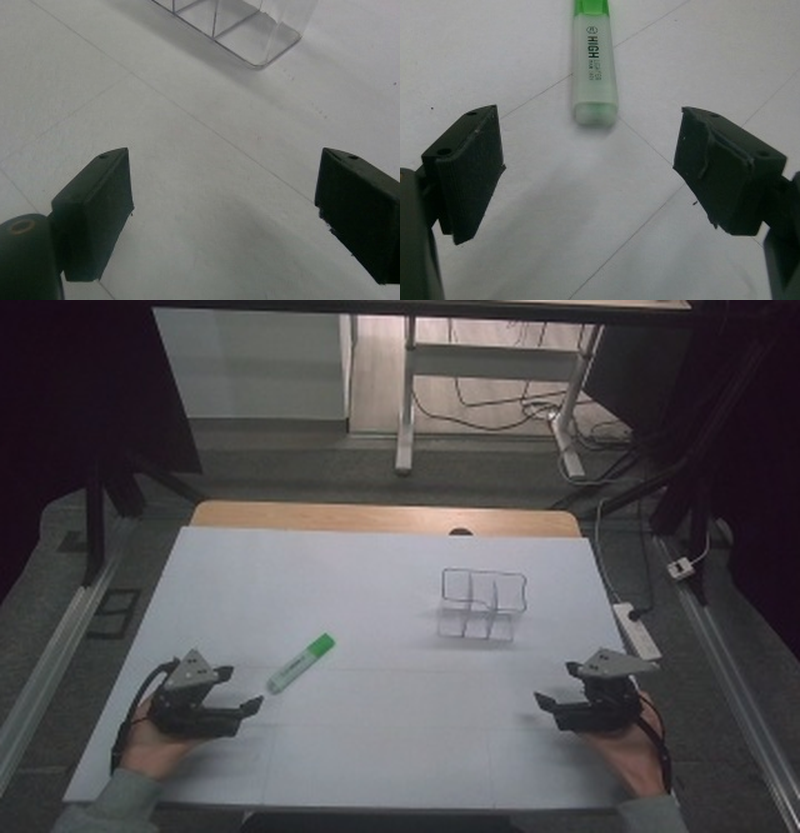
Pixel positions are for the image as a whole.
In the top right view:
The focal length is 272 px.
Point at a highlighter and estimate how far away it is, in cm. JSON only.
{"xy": [594, 64], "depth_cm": 15.8}
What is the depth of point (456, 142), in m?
0.08
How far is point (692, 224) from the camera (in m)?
0.13
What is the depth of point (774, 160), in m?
0.07
